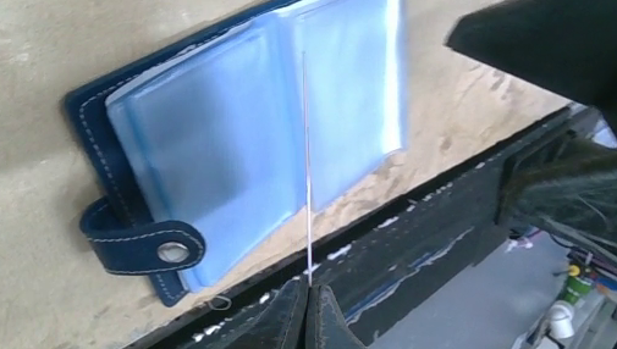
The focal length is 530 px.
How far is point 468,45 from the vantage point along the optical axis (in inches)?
7.85

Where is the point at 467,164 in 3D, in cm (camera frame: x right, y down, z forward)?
(12.2, -0.8, 39.7)

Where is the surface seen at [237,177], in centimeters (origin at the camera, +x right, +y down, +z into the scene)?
(-2.8, 0.1, 21.3)

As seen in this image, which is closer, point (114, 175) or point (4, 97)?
point (4, 97)

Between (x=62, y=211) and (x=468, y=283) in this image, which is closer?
(x=62, y=211)

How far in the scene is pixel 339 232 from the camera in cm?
30.8

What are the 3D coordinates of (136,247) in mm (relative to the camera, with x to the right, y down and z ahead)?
(-56, 24, 172)

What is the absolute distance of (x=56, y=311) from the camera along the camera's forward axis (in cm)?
19.0

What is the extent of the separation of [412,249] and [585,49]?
206 mm

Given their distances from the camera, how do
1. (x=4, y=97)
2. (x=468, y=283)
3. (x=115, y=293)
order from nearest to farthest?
(x=4, y=97), (x=115, y=293), (x=468, y=283)

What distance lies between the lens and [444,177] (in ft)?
1.24

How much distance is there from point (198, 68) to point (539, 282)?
69.3 cm

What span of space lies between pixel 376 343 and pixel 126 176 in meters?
0.28

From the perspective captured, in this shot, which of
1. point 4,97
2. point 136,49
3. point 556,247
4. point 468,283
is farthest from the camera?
point 556,247

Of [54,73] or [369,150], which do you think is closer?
[54,73]

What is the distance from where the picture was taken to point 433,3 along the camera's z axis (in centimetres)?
27.3

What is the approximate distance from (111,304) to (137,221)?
4.4 centimetres

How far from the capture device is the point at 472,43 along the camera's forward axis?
19.9 cm

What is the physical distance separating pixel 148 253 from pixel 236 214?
0.05 metres

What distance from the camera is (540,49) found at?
201mm

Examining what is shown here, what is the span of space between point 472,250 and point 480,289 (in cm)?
9.4

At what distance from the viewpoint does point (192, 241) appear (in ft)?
0.56

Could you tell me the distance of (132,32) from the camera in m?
0.17
